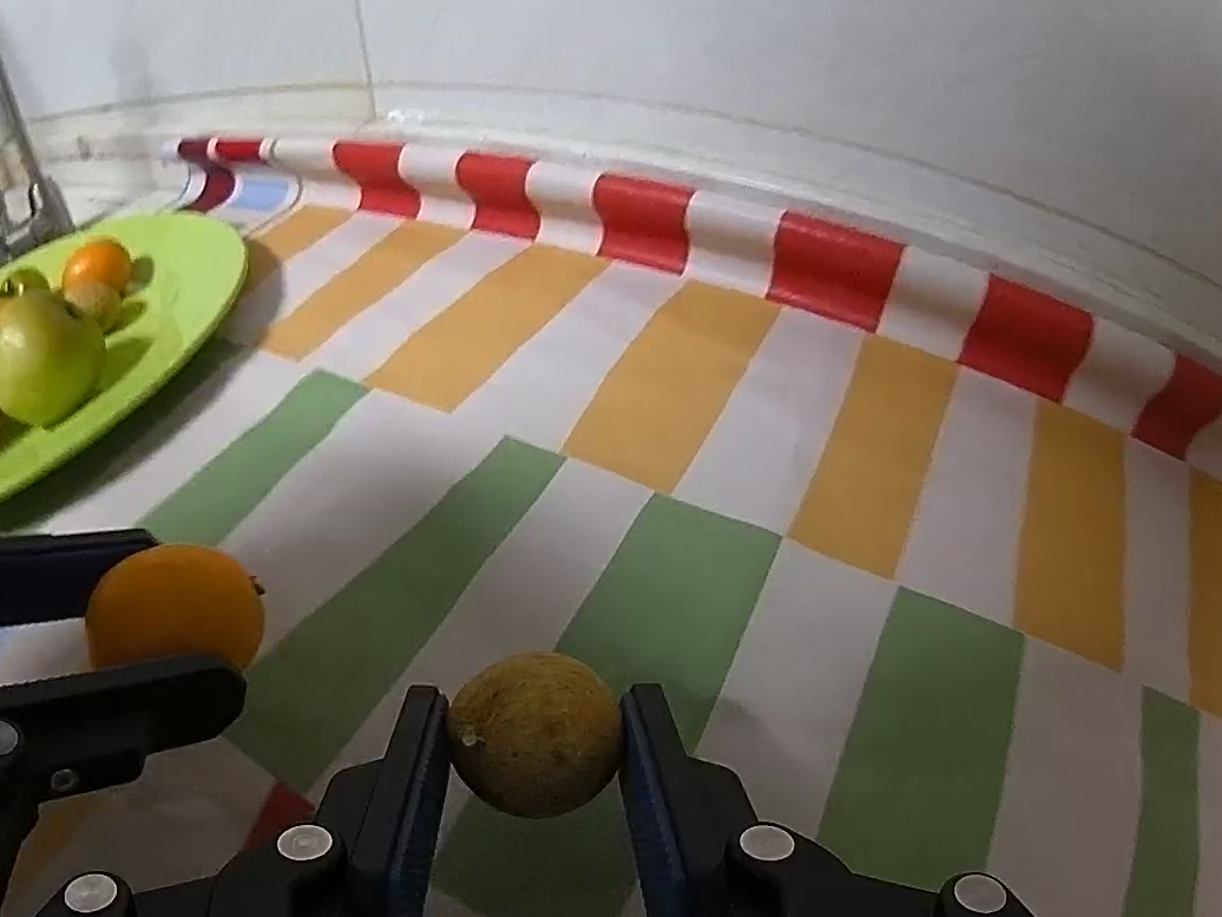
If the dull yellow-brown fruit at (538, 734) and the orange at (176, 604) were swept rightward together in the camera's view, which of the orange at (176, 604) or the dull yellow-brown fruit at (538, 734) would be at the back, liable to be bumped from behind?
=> the orange
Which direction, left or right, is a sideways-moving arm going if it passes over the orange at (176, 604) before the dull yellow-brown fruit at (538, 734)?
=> right
